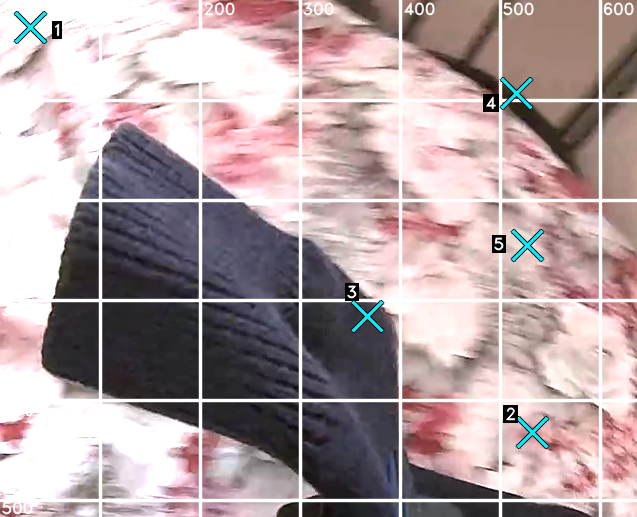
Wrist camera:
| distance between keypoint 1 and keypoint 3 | 31.0 cm. |
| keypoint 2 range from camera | 26.9 cm. |
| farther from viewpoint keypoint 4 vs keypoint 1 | Keypoint 4. |
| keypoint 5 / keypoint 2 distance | 14.1 cm. |
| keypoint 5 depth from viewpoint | 33.4 cm. |
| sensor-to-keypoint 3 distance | 13.6 cm. |
